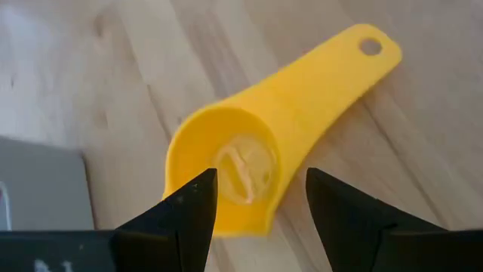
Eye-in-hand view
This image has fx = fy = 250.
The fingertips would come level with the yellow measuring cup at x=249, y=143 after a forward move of 3 centimeters.
